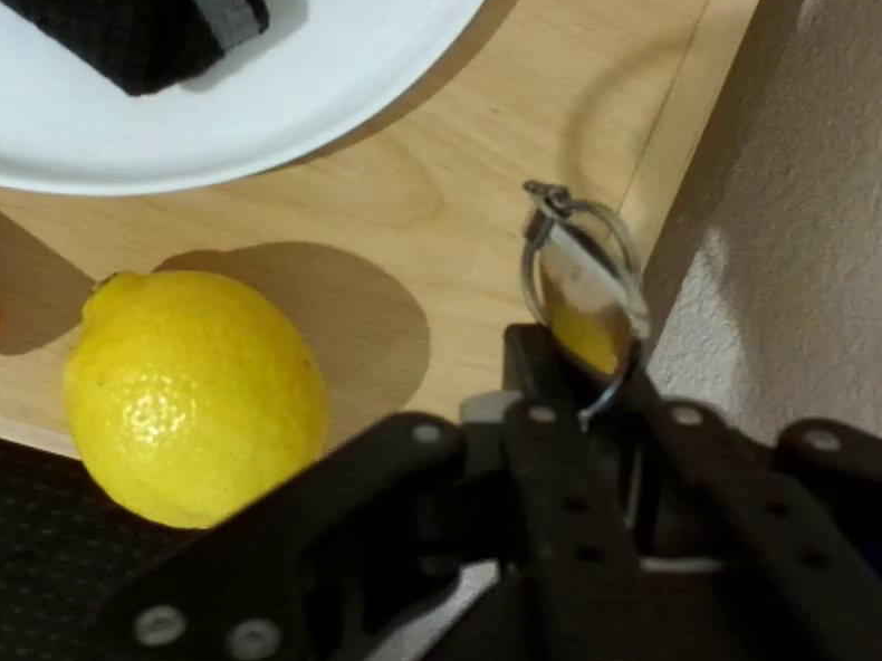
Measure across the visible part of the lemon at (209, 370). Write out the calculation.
Actual size ≈ 6.2 cm
Edge pixels: (80, 454), (288, 320)
Size in the image = √((288 − 80)² + (454 − 320)²) = 247 px
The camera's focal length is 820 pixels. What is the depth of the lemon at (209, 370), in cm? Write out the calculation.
Depth = focal length × actual size ÷ size in the image = 820 × 6.2 ÷ 247 = 20.6 cm
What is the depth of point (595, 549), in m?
0.089
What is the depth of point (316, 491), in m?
0.105
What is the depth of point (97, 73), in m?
0.227
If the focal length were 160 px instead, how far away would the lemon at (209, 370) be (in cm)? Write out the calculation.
Depth = focal length × actual size ÷ size in the image = 160 × 6.2 ÷ 247 = 4.0 cm
